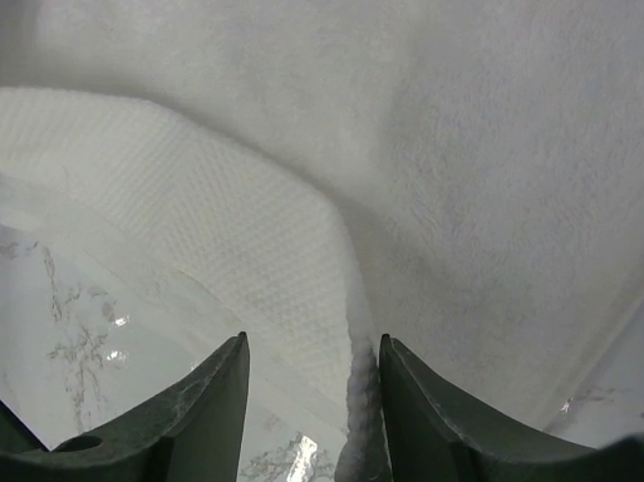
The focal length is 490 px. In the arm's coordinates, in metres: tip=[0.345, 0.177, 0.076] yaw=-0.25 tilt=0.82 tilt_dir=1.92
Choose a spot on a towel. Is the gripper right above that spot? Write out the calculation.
Towel: at (451, 167)
Where the gripper would land: (389, 307)
Error right in the picture: about 0.021 m
Error up in the picture: about 0.055 m
Picture right, in the arm's axes = (cos(yaw), sin(yaw)) = (cos(-0.25), sin(-0.25)) = (0.969, -0.247)
Picture up, in the arm's axes = (-sin(yaw), cos(yaw)) = (0.247, 0.969)
Move = error right * picture right + error up * picture up = 0.021 * (0.969, -0.247) + 0.055 * (0.247, 0.969) = (0.034, 0.048) m
Goal = tip + move = (0.345, 0.177) + (0.034, 0.048) = (0.379, 0.225) m
Length of the move = sqrt(0.034^2 + 0.048^2) = 0.059 m
Lined up (within 0.02 m)? 0.059 >= 0.02, so no
